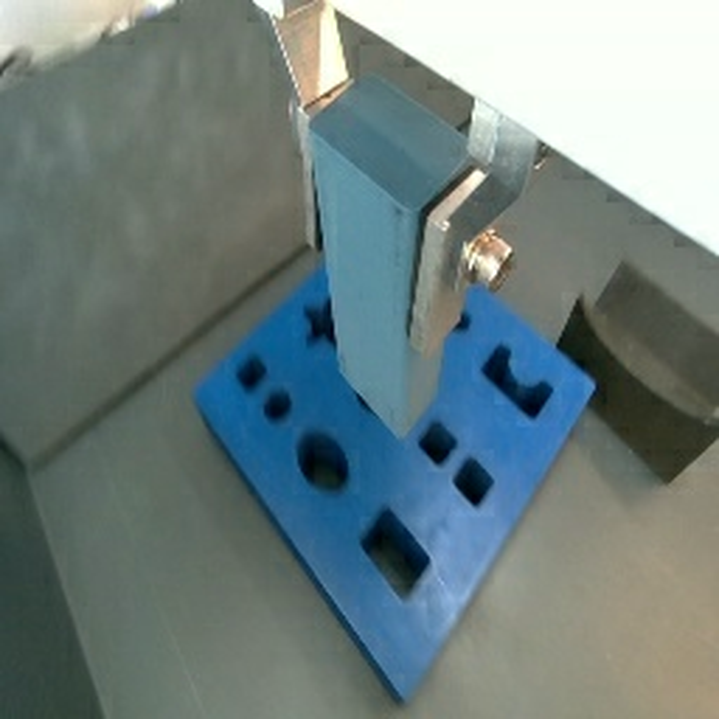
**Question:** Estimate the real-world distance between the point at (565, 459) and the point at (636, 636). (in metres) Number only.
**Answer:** 0.105

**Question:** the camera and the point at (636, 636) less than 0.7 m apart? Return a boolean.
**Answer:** True

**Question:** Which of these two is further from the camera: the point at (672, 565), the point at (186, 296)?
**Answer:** point at (186, 296)

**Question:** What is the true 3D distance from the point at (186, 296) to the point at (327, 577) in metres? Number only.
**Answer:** 0.250

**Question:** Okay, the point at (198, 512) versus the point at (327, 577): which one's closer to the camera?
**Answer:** point at (327, 577)

